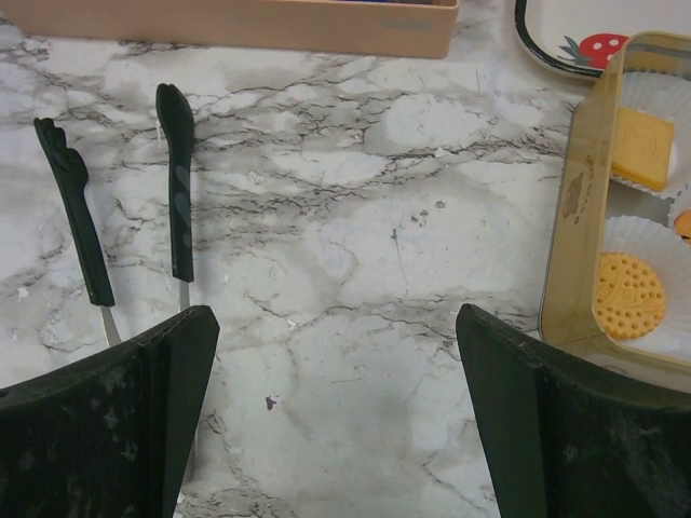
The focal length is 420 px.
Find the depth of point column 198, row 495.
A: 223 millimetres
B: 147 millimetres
A
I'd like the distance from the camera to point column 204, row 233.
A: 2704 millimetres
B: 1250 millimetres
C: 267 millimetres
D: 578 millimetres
C
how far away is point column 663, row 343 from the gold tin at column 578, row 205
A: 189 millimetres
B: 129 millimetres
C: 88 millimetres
C
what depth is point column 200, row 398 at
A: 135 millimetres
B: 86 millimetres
A
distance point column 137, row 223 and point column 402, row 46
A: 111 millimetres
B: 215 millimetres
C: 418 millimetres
B
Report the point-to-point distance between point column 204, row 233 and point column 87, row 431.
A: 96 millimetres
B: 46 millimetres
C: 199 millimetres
C
